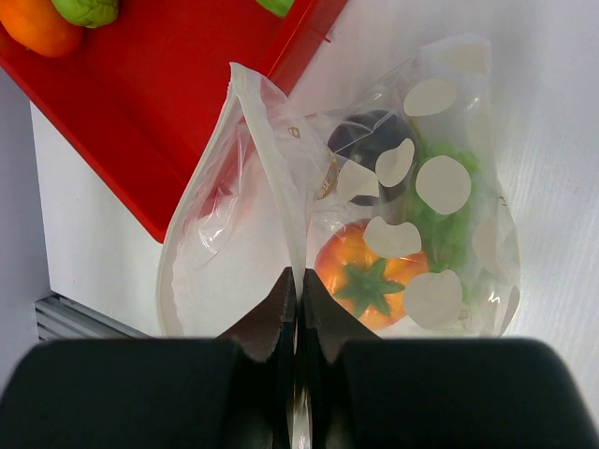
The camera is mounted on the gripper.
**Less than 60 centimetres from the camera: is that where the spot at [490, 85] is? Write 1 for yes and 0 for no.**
1

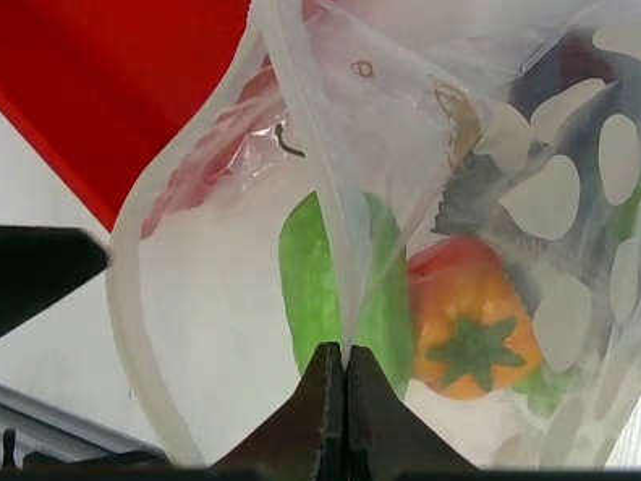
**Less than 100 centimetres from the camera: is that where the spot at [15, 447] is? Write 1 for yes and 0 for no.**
1

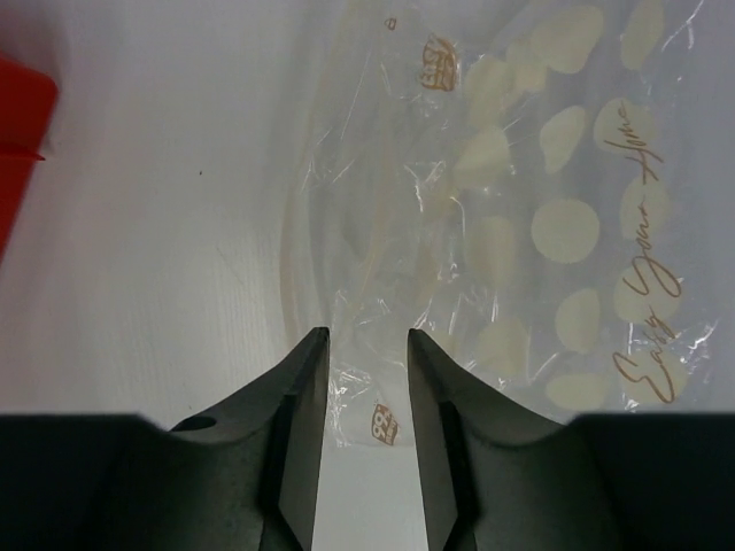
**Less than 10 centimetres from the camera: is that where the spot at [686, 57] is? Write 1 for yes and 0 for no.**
0

